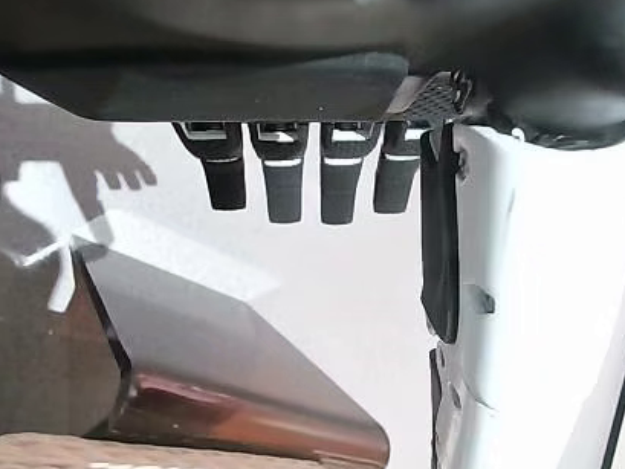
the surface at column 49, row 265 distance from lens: 0.507m.
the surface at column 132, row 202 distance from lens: 0.555m.
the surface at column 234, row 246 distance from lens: 0.638m.
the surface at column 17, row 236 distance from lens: 0.489m.
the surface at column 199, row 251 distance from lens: 0.609m.
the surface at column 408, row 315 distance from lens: 0.841m.
